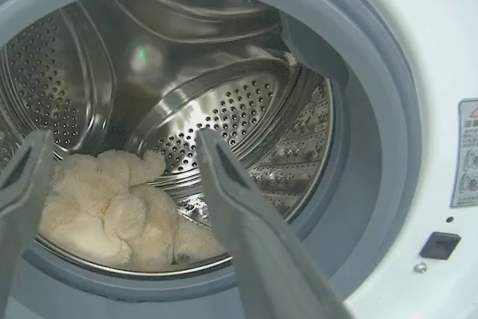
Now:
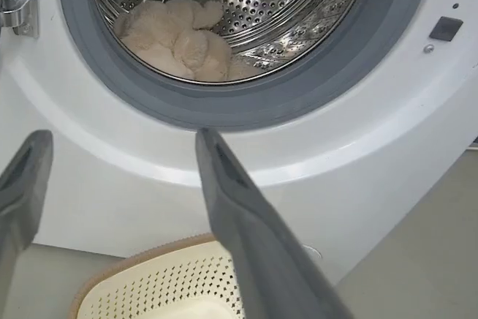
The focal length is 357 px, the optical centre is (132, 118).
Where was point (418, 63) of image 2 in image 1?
[410, 282]
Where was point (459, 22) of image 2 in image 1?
[455, 237]
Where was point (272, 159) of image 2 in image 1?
out of view
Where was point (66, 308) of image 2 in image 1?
out of view
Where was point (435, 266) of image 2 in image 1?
out of view
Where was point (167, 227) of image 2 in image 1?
out of view
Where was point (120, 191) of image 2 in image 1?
out of view
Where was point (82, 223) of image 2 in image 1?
out of view
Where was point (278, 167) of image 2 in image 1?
out of view
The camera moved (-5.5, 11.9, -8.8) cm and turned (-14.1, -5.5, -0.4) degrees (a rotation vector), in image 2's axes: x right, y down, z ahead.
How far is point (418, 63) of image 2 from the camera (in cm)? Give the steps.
Same point in image 1: (410, 282)
Lens distortion: too large to triangulate
Depth ≈ 35.5 cm
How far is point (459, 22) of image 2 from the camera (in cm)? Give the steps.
Same point in image 1: (455, 237)
Lens distortion: too large to triangulate
Depth ≈ 32.4 cm
